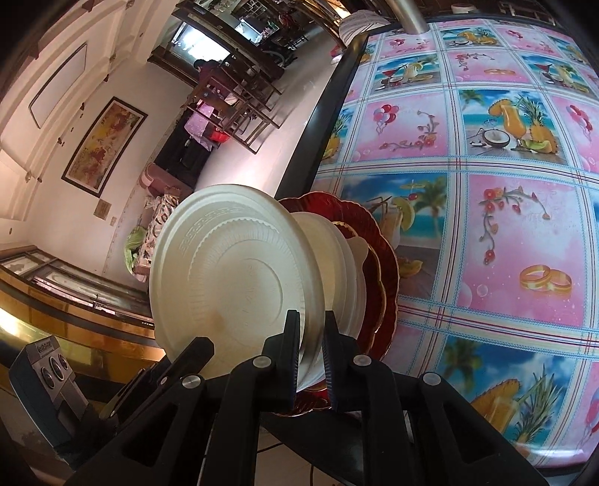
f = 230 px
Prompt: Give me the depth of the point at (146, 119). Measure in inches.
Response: About 121.3 in.

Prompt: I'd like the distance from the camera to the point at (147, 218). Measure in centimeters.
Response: Its depth is about 332.4 cm.

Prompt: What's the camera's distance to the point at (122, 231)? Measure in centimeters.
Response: The depth is 317.6 cm.

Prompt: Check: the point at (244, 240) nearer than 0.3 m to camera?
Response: Yep.

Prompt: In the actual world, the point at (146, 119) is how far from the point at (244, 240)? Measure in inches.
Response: I'd say 196.8 in.

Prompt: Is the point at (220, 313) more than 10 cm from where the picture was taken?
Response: Yep.

